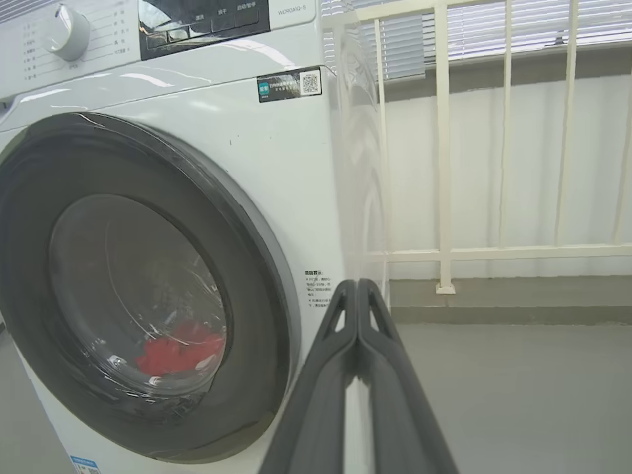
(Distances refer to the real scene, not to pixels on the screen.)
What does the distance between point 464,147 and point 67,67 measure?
933 millimetres

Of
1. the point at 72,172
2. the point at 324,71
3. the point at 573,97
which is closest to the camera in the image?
the point at 324,71

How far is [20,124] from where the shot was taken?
0.406 m

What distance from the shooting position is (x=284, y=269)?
1.124 ft

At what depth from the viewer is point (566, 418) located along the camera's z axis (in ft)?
1.994

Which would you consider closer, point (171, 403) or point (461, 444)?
point (171, 403)

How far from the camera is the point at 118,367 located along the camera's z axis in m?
0.502

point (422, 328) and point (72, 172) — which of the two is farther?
point (422, 328)

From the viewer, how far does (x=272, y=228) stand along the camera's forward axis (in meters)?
0.350

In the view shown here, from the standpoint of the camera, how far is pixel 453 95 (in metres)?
0.918

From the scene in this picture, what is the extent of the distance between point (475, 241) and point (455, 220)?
0.097 meters

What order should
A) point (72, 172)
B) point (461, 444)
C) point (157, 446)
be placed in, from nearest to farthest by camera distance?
1. point (72, 172)
2. point (157, 446)
3. point (461, 444)

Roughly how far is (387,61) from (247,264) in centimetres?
85.4

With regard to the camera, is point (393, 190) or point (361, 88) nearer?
point (361, 88)

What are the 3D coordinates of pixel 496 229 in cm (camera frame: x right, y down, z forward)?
(56.8, -2.5, 98.7)

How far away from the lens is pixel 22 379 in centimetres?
106.9

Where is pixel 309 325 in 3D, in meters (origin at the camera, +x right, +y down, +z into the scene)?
(-0.010, 0.100, 0.369)

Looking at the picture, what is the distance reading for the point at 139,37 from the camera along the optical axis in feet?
1.144

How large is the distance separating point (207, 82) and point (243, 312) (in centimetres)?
24.1

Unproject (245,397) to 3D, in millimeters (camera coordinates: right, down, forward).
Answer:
(-84, 187, 382)

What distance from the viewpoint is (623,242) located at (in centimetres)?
89.5

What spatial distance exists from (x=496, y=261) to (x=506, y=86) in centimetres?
54.2

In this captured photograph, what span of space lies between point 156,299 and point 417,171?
802 mm
